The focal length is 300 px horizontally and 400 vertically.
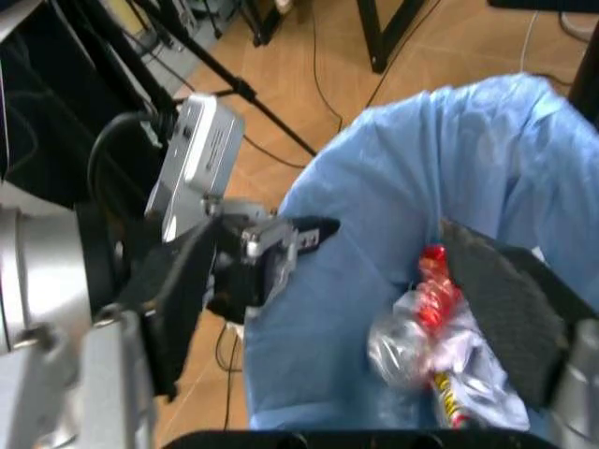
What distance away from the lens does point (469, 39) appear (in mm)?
1201

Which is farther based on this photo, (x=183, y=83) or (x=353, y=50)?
(x=183, y=83)

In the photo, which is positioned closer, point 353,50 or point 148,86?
point 148,86

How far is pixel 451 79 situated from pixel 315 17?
0.94 meters

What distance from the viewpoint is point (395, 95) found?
1.25 metres

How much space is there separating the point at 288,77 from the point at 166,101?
1039mm

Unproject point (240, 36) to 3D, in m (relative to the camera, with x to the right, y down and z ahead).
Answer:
(-0.402, -0.990, 2.137)

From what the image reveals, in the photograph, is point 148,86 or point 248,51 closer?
point 148,86

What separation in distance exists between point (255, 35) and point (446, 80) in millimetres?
1211

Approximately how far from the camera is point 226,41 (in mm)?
2192

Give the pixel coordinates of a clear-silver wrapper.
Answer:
(398, 347)

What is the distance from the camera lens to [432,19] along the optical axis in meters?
1.34

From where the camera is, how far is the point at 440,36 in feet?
4.20

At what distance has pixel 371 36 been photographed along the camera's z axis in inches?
48.71

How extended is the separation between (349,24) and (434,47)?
51.3cm

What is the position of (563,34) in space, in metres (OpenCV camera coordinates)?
(0.913, -0.484, 1.028)

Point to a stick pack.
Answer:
(450, 403)

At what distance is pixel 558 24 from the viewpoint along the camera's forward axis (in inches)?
41.18

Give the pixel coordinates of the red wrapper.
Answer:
(435,291)

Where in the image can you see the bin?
(374, 253)

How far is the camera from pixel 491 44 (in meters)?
1.14
